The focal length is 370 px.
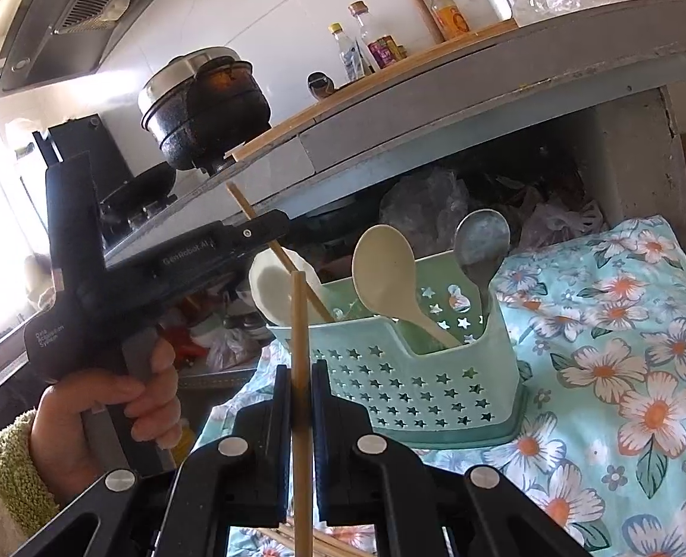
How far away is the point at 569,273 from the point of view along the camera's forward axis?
38.0cm

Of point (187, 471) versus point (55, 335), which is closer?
point (187, 471)

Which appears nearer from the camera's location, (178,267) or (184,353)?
(178,267)

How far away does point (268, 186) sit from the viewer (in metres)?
0.492

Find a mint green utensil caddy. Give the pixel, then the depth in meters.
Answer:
[421,375], 0.235 meters

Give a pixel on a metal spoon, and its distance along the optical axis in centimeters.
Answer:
(481, 238), 19.7 centimeters

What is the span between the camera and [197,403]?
1036 millimetres

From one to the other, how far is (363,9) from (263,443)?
86.9 centimetres

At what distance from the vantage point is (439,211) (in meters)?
0.636

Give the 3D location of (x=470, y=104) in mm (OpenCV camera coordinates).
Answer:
(147, -192, 357)

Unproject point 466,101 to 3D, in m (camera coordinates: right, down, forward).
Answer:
(0.142, -0.194, 0.357)

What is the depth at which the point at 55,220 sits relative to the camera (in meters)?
0.142

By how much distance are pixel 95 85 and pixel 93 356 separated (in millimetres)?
1594

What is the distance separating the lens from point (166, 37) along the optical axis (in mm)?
964

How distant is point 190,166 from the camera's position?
0.715 meters

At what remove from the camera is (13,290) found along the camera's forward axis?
1.242m

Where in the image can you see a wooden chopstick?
[280,255]

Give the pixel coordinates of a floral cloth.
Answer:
(629, 399)

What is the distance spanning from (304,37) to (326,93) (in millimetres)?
637

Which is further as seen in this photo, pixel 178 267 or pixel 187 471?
pixel 178 267

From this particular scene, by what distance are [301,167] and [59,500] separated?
0.441m
